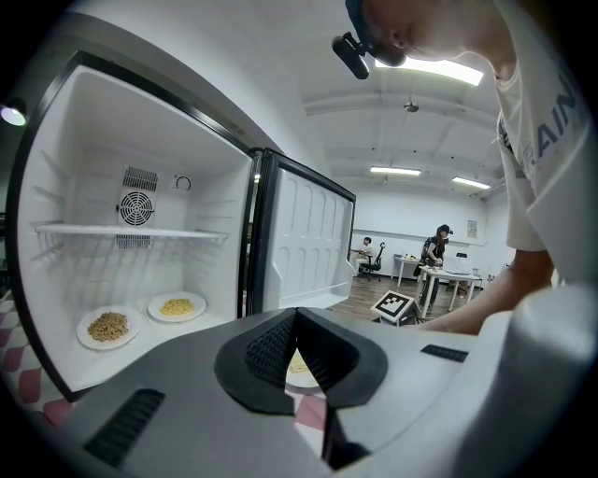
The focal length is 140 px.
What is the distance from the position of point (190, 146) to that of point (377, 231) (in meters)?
4.78

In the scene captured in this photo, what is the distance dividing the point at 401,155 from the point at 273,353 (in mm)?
4347

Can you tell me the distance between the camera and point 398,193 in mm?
3810

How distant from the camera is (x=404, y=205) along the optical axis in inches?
147.98

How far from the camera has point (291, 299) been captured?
0.40 m

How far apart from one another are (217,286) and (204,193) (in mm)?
268

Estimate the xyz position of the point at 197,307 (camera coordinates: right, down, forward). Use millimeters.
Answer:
(-259, 178, 309)

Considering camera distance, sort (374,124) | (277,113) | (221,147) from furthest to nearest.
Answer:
(374,124)
(277,113)
(221,147)

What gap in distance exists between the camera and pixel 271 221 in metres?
0.32

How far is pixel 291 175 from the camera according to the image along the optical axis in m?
0.34

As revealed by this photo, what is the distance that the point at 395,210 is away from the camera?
12.670 ft

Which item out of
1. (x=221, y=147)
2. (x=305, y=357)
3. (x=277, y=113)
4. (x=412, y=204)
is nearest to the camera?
(x=305, y=357)

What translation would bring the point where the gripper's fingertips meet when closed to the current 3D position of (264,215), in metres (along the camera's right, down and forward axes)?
(-0.077, -0.109, 0.197)

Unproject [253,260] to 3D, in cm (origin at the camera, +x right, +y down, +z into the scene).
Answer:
(-9.5, 4.4, 30.8)

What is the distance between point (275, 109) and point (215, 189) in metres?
1.93

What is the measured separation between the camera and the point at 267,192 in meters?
0.30

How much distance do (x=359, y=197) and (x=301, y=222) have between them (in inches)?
180.71

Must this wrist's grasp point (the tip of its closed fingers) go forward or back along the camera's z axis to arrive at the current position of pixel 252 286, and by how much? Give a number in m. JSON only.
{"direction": "forward", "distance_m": 0.203}

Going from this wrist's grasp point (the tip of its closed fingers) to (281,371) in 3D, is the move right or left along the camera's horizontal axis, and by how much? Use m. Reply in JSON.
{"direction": "left", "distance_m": 0.018}

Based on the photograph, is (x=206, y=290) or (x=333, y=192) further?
(x=333, y=192)

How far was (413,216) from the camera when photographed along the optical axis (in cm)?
365.9

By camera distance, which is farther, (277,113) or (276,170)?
(277,113)

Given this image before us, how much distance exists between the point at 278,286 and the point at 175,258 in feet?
1.08

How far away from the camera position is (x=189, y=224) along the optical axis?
0.37m

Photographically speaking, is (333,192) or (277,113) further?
(277,113)

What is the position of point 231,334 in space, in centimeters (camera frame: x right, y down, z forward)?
(-3.5, 5.1, 6.4)

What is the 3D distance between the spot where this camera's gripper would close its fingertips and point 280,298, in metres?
0.22
